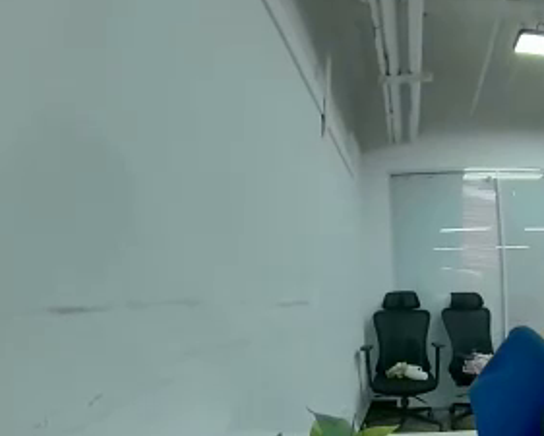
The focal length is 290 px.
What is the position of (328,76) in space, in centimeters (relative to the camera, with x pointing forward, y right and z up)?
(177.5, 27.6, 83.8)

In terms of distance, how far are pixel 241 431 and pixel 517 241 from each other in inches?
97.57

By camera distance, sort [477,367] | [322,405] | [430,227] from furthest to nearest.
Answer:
[430,227], [477,367], [322,405]

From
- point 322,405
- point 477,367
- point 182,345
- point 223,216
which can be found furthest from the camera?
point 477,367

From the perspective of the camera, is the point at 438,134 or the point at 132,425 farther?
the point at 438,134

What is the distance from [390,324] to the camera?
200.3 cm

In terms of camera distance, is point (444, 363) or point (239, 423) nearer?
point (239, 423)

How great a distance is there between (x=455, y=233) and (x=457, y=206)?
0.243m

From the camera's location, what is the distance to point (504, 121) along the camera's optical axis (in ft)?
7.249

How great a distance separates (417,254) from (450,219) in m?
0.419

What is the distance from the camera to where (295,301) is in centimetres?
106.8

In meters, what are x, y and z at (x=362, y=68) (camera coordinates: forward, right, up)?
(2.750, 0.738, 1.435)

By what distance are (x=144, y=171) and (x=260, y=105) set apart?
54.8 cm

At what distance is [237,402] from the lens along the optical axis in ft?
2.123

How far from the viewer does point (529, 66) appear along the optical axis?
214.8cm

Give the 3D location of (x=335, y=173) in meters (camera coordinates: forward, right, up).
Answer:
(1.808, 0.364, 0.274)

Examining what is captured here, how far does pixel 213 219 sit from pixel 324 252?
839 millimetres

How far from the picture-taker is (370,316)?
220.8cm

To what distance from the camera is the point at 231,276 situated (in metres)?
0.751

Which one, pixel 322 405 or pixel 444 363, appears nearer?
pixel 322 405

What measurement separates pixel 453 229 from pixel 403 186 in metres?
0.575

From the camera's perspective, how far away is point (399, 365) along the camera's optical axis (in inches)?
69.47

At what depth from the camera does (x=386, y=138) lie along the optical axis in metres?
2.621
